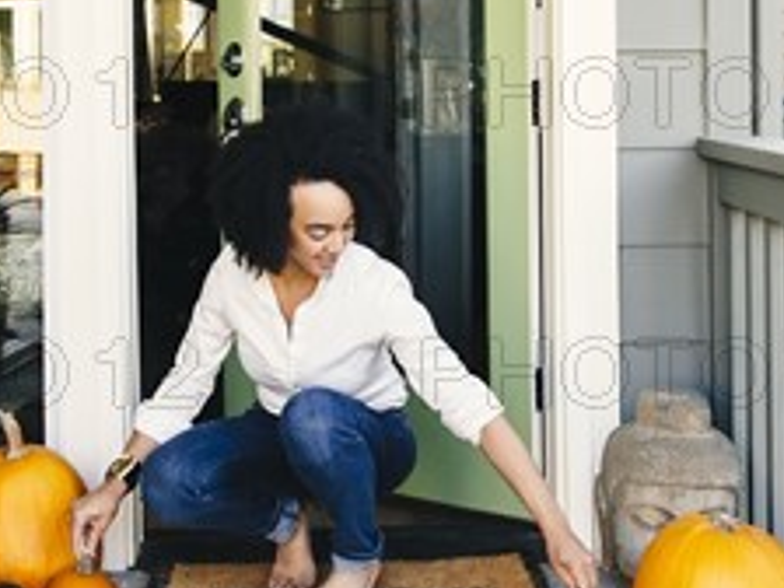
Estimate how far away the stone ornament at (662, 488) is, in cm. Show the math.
Edges: (636, 401), (635, 570)
Actual span ≈ 31.5 cm
Span in the image = √((636 − 635)² + (570 − 401)²) = 169 px
Focal length ≈ 1500 px
Depth = focal length × actual span / span in the image = 1500 × 31.5 / 169 = 279.6 cm
